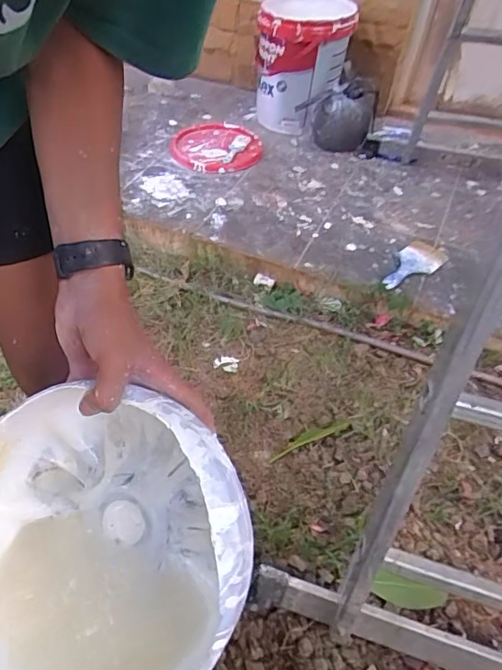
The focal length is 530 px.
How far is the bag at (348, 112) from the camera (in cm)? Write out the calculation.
Edges: (348, 81), (348, 152)
Actual size across the line of sight ≈ 23.1 cm
Apparent size = 152 - 81 = 71 px
Distance from the camera = focal length · actual size / apparent size = 530 · 23.1 / 71 = 172.4 cm
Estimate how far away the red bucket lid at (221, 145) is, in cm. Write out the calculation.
Edges: (169, 148), (262, 148)
Actual size across the line of sight ≈ 31.9 cm
Apparent size = 262 - 169 = 93 px
Distance from the camera = focal length · actual size / apparent size = 530 · 31.9 / 93 = 181.8 cm
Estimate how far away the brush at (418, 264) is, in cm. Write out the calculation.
Edges: (386, 289), (442, 249)
Actual size across the line of sight ≈ 17.7 cm
Apparent size = √((442 - 386)² + (289 - 249)²) = 69 px
Distance from the camera = focal length · actual size / apparent size = 530 · 17.7 / 69 = 136.0 cm
